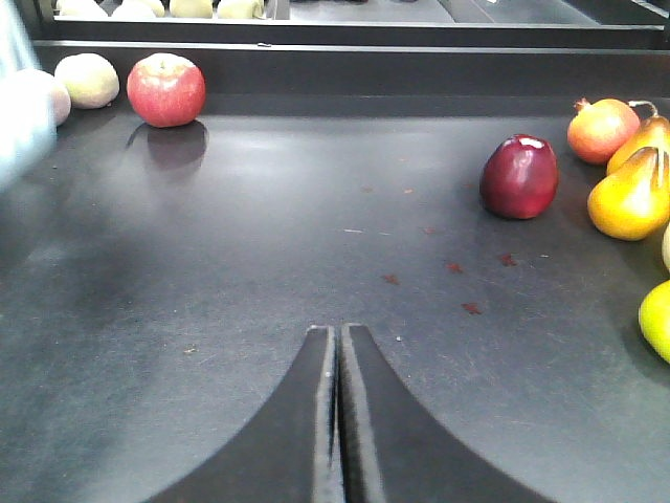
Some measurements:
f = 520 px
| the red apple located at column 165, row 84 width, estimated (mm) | 98 |
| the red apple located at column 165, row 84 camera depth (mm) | 672 |
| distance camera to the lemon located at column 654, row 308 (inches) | 16 |
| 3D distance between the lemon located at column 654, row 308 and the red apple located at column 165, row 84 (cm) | 59 |
